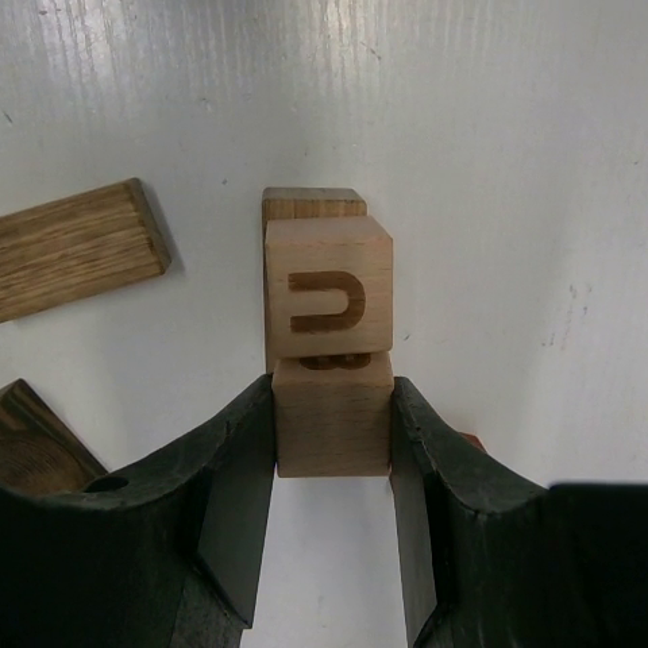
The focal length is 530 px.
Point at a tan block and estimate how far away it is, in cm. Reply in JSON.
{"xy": [332, 401], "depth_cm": 13.0}
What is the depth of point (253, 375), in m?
0.197
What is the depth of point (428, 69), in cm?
16.6
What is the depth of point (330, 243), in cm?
12.2
